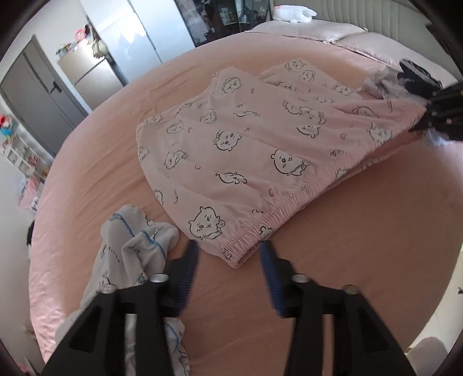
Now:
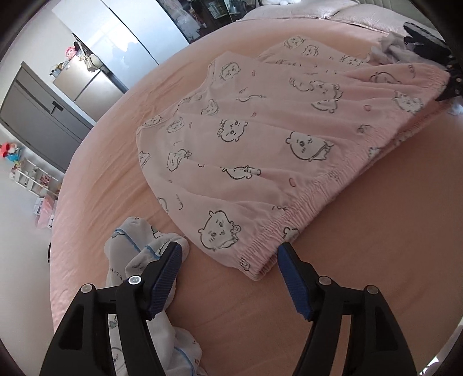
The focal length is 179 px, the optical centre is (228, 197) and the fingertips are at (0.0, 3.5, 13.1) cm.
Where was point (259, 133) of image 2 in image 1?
[249, 147]
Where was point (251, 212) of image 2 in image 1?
[235, 213]
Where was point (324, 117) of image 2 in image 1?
[305, 141]
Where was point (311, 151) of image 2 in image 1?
[290, 168]
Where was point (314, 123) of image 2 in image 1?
[296, 145]
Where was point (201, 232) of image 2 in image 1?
[191, 223]
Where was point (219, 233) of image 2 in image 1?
[206, 226]
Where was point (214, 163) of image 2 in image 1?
[208, 167]
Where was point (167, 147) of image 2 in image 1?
[166, 147]
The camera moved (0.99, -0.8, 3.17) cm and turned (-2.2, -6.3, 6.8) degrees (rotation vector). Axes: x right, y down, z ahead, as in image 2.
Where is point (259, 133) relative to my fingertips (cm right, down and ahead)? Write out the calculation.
Match in image 1: (249, 147)
Lens distortion: small
Corrected for the turn = (249, 147) rotated by (2.2, 6.3, -6.8) degrees = (263, 135)
Parallax in x = 263 - 259 = 4 px, too small to triangulate
Estimated depth ≈ 18.2 cm
Right of the camera ≈ 3.2 cm
Down from the camera ≈ -6.9 cm
From the fingertips = (right, down, depth) - fingertips = (3.2, -6.9, 18.2) - (0.0, 3.5, 13.1) = (3.2, -10.4, 5.1) cm
Between the fingers? no
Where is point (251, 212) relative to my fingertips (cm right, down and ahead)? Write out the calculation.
Match in image 1: (235, 213)
Lens distortion: small
Corrected for the turn = (235, 213) rotated by (2.2, 6.3, -6.8) degrees = (256, 204)
Parallax in y = 204 - 212 = -8 px, too small to triangulate
Estimated depth ≈ 14.7 cm
Right of the camera = (x - centre x) · depth / focal length = (251 - 228) · 14.7 / 179 = 1.9 cm
Down from the camera = (y - centre y) · depth / focal length = (212 - 197) · 14.7 / 179 = 1.2 cm
From the fingertips = (right, down, depth) - fingertips = (1.9, 1.2, 14.7) - (0.0, 3.5, 13.1) = (1.9, -2.3, 1.6) cm
Between the fingers? no
